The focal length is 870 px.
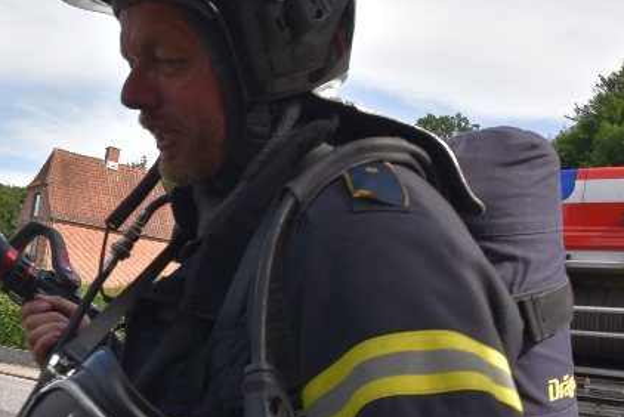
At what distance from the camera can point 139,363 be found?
4.46 feet

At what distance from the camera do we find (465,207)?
1398mm

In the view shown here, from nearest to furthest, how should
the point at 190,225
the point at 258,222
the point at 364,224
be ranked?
1. the point at 364,224
2. the point at 258,222
3. the point at 190,225

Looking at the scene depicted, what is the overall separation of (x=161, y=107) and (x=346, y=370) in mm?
677

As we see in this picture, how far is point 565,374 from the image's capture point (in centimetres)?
144

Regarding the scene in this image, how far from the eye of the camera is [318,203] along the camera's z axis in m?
1.14

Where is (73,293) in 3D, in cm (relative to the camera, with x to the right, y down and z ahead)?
(-55, 19, 195)

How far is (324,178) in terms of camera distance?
1172 millimetres

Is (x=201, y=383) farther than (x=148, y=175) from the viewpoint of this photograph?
No

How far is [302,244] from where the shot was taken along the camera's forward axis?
1115mm

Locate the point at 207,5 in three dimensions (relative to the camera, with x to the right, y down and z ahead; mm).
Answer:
(-172, -333, 1445)

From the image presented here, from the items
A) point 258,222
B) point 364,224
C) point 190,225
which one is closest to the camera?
point 364,224

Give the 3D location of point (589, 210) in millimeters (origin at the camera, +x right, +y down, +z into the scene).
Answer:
(1859, 22, 6069)

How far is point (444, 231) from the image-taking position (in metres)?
1.09

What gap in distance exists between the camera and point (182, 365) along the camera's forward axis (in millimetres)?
1269

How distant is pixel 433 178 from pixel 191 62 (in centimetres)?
46

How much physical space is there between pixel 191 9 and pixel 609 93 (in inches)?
1799

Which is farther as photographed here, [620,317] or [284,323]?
[620,317]

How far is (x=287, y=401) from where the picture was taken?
1032mm

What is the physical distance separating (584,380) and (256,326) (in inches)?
204

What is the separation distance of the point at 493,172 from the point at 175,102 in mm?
547

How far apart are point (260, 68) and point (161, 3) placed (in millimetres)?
202

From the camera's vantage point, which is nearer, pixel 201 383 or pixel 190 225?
pixel 201 383
